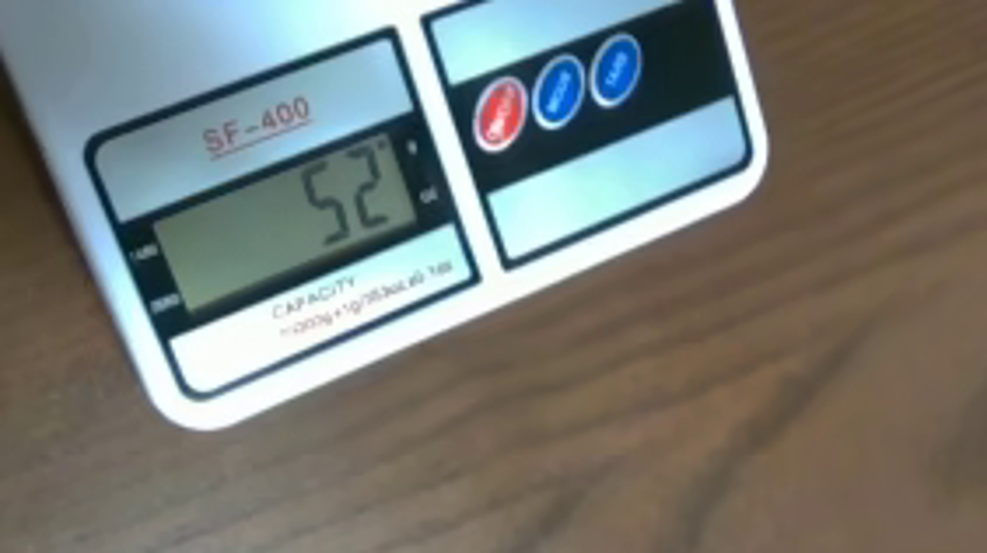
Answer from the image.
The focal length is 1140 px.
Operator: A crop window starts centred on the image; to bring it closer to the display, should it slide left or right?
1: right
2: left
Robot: 2: left
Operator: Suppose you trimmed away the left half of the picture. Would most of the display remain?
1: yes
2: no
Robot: 2: no
